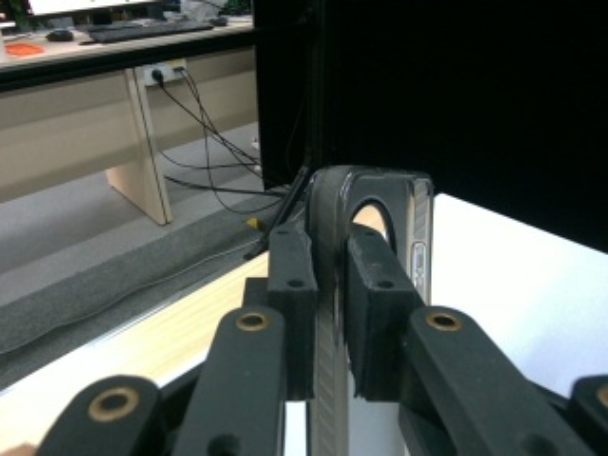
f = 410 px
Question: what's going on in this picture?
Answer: a black two-jawed gripper is closed around a dark grey object with a rounded top and a looped opening, with a desk and some cables in the background.

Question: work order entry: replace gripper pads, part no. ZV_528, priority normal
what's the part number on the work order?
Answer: ZV_528

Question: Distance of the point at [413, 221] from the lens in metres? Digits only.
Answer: 0.12

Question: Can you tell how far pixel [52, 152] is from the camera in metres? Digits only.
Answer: 1.38

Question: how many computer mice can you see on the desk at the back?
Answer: just one

